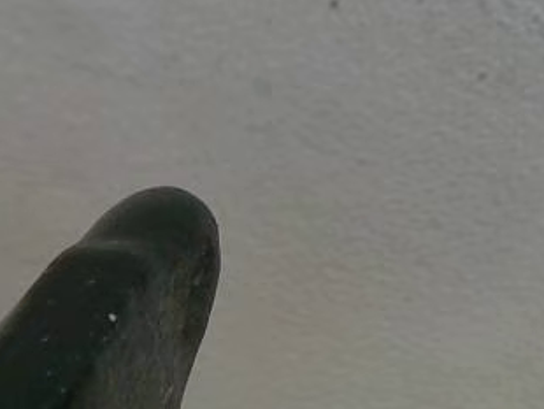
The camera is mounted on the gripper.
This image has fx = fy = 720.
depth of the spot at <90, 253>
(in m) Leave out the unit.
0.084
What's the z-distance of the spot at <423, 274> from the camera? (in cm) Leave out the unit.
23.0
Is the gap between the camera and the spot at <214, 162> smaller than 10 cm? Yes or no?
no
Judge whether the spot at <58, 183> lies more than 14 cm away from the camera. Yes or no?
yes
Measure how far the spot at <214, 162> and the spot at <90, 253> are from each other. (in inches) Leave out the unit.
5.5
